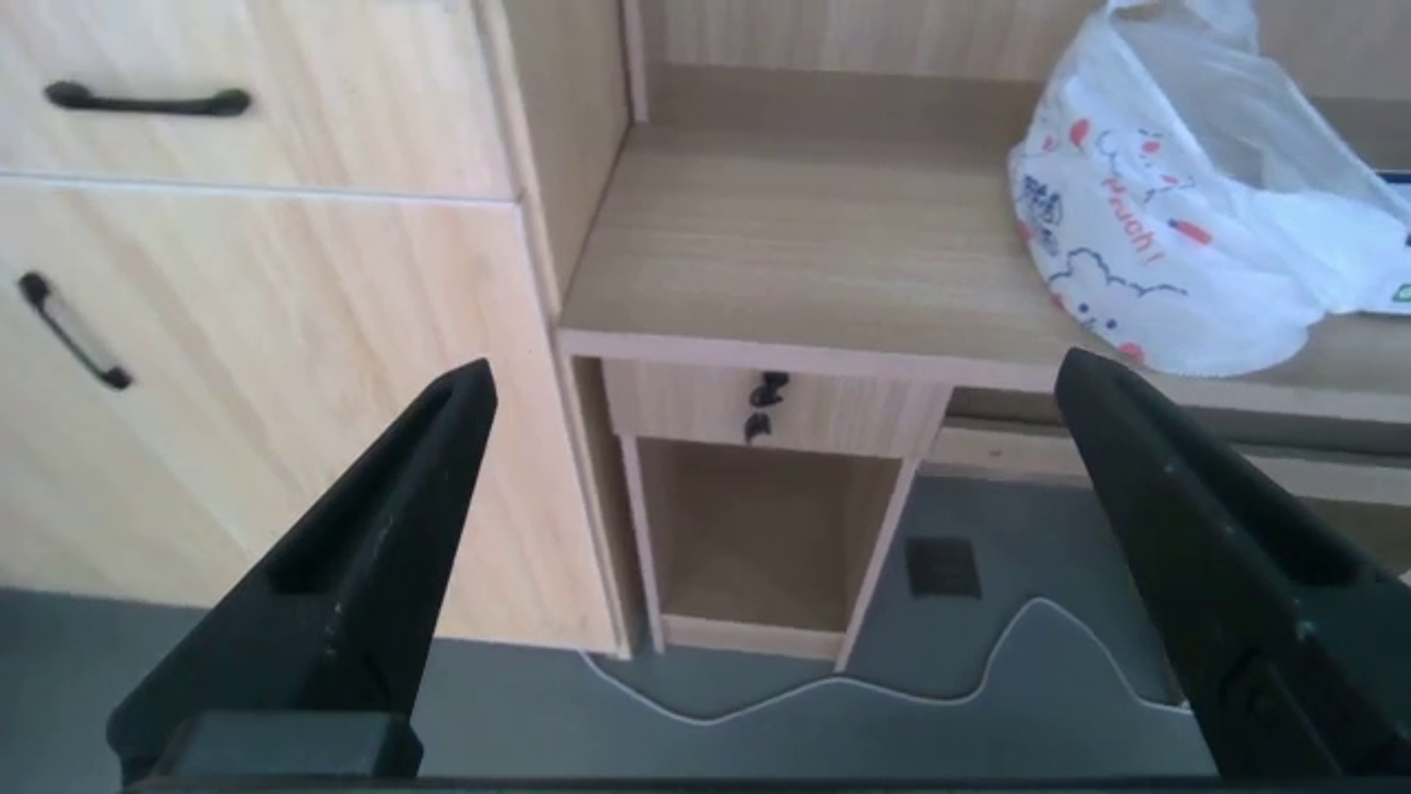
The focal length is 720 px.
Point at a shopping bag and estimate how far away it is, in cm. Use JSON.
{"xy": [1189, 210], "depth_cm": 44.7}
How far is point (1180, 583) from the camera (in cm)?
9.5
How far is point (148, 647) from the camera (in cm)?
97.9
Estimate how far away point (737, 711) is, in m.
0.938
